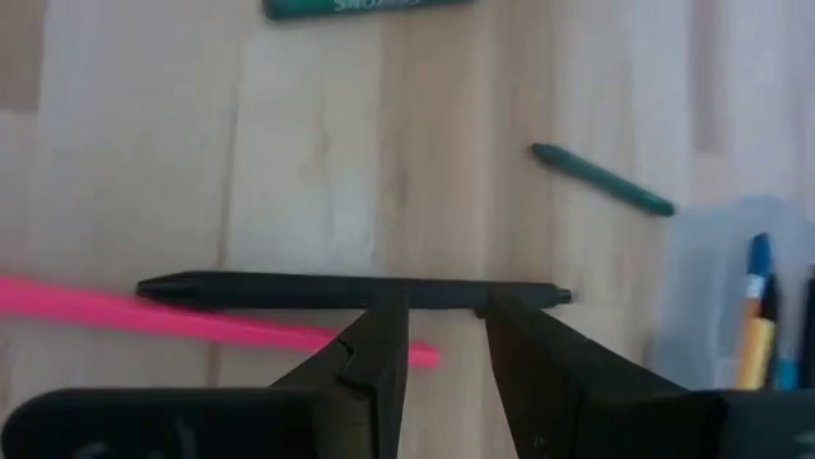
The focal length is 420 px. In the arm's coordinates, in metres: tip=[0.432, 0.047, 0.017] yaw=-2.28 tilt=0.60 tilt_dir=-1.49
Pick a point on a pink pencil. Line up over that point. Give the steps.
Pink pencil: pixel (29, 298)
Where the gripper would land: (399, 291)
Error right in the picture ≈ -0.094 m
Error up in the picture ≈ 0.002 m
Picture right, in the arm's axes = (cos(yaw), sin(yaw)) = (cos(-2.28), sin(-2.28)) = (-0.651, -0.759)
Picture up, in the arm's axes = (-sin(yaw), cos(yaw)) = (0.759, -0.651)
Move = error right × picture right + error up × picture up = -0.094 × (-0.651, -0.759) + 0.002 × (0.759, -0.651) = (0.063, 0.070) m
Goal = tip + move = (0.432, 0.047) + (0.063, 0.070) = (0.495, 0.117) m
Length of the move = √(0.063² + 0.070²) = 0.094 m
Already lined up (within 0.02 m)? 0.094 ≥ 0.02, so no
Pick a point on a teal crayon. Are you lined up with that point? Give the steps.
Teal crayon: pixel (555, 157)
Where the gripper would land: (399, 291)
Error right in the picture ≈ 0.068 m
Error up in the picture ≈ 0.052 m
Picture right, in the arm's axes = (cos(yaw), sin(yaw)) = (cos(-2.28), sin(-2.28)) = (-0.651, -0.759)
Picture up, in the arm's axes = (-sin(yaw), cos(yaw)) = (0.759, -0.651)
Move = error right × picture right + error up × picture up = 0.068 × (-0.651, -0.759) + 0.052 × (0.759, -0.651) = (-0.005, -0.085) m
Goal = tip + move = (0.432, 0.047) + (-0.005, -0.085) = (0.427, -0.038) m
Length of the move = √((-0.005)² + (-0.085)²) = 0.085 m
Lined up (within 0.02 m)? 0.085 ≥ 0.02, so no
